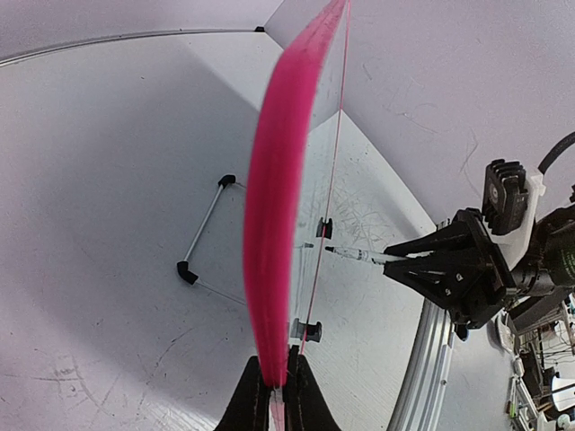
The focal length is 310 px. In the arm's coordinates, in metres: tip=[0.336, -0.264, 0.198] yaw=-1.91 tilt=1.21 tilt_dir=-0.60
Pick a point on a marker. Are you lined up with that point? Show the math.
Marker: at (375, 258)
Where the gripper would land, going straight down: (153, 387)
Offset right in the image ≈ 0.122 m
Offset up in the image ≈ 0.100 m
Image right, in the arm's axes = (cos(yaw), sin(yaw)) = (cos(-1.91), sin(-1.91)) = (-0.333, -0.943)
Image up, in the arm's axes = (-sin(yaw), cos(yaw)) = (0.943, -0.333)
Move = offset right × image right + offset up × image up = 0.122 × (-0.333, -0.943) + 0.100 × (0.943, -0.333) = (0.054, -0.148) m
New position = tip + move = (0.336, -0.264) + (0.054, -0.148) = (0.390, -0.412) m
Length of the move = √(0.054² + (-0.148)²) = 0.158 m
Lined up (within 0.02 m)? 0.158 ≥ 0.02, so no
